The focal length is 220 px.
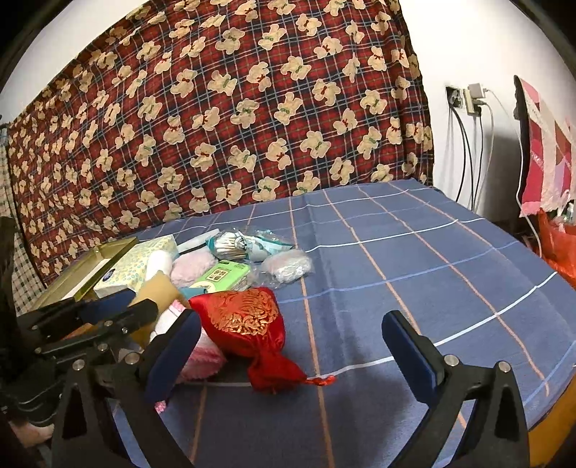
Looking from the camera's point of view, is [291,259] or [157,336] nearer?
[157,336]

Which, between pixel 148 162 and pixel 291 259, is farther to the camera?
pixel 148 162

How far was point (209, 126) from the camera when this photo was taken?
0.45 meters

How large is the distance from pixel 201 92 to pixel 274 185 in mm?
315

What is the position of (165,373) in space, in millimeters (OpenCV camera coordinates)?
(-48, 48, 65)

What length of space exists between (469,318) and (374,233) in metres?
0.20

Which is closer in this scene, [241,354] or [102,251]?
[241,354]

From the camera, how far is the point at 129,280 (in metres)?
0.21

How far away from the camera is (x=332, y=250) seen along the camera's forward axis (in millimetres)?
296

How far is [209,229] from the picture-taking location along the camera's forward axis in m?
0.46

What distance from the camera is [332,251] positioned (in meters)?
0.29

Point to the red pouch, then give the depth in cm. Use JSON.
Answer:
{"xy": [248, 320], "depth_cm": 15.9}

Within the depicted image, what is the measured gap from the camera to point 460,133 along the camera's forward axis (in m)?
0.47

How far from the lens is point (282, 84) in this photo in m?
0.43

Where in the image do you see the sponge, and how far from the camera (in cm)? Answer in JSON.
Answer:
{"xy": [158, 288], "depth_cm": 15.9}

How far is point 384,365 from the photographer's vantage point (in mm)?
137

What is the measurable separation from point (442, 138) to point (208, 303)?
734 mm

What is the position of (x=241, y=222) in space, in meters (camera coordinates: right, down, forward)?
(-0.105, -0.054, 0.461)

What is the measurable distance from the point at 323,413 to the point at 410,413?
0.06 metres
